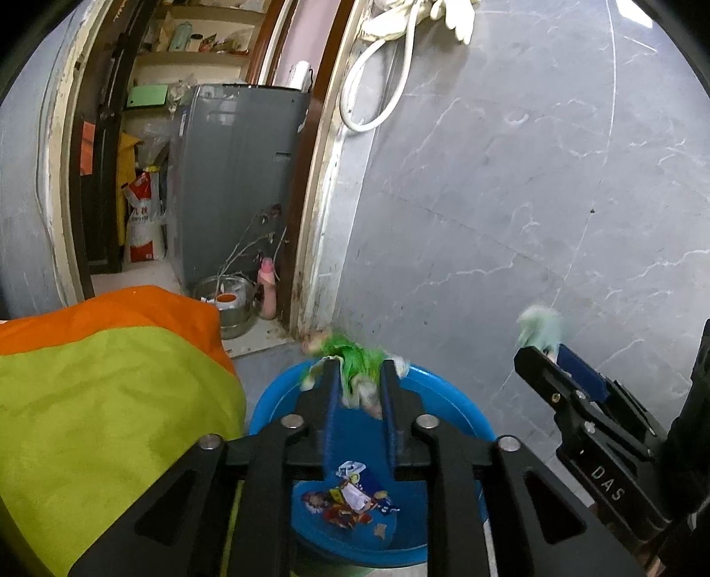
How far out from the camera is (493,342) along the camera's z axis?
534mm

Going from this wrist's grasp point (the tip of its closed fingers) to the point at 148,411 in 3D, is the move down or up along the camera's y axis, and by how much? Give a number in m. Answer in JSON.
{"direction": "down", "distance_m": 0.030}

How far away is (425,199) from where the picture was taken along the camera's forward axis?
2.006 ft

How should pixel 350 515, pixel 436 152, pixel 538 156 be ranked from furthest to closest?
1. pixel 436 152
2. pixel 538 156
3. pixel 350 515

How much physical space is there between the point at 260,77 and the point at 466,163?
5.185ft

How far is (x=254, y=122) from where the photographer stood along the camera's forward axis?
0.78 metres

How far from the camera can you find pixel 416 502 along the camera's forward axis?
1.133 feet

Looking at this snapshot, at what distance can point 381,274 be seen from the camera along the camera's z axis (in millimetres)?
772

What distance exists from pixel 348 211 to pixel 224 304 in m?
0.51

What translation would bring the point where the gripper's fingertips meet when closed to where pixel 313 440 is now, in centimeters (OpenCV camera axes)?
(-1.2, 0.4, -6.3)

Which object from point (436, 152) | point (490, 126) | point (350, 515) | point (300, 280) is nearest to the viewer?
point (350, 515)

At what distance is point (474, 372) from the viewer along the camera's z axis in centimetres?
58.0

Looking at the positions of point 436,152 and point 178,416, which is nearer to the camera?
point 178,416

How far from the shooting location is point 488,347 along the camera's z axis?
1.786 feet

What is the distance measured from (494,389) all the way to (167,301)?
62.8 centimetres

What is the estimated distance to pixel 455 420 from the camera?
0.31 meters

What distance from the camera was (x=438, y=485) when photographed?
0.158 feet

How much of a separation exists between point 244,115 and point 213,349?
2.959ft

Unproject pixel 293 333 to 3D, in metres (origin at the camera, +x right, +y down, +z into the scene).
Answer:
(-0.229, 0.123, 0.966)

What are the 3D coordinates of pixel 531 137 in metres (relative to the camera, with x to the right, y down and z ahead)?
(0.340, -0.315, 0.378)

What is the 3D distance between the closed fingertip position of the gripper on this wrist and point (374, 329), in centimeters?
70.9

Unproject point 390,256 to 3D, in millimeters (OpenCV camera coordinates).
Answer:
(93, -117, 733)

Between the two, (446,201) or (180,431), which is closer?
(180,431)

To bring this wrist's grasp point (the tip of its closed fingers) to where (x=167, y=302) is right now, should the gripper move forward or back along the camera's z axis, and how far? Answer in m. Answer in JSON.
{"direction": "forward", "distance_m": 0.091}

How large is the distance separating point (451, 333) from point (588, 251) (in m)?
0.37

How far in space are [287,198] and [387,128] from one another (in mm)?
542

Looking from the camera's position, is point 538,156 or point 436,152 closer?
point 538,156
